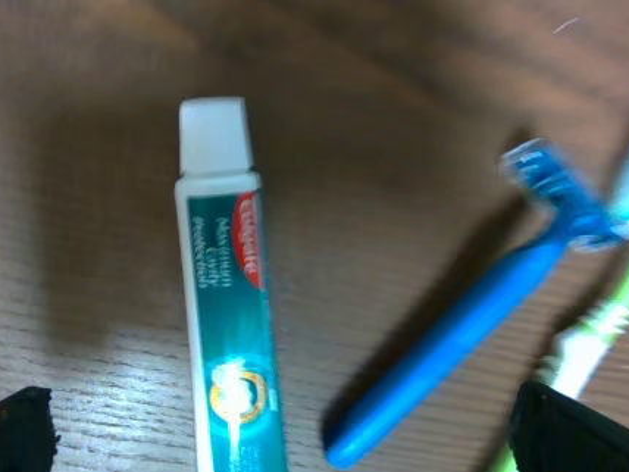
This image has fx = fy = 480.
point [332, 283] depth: 147 mm
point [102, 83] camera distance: 126 mm
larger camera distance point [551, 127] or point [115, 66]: Point [551, 127]
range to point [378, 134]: 145 mm
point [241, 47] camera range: 133 mm
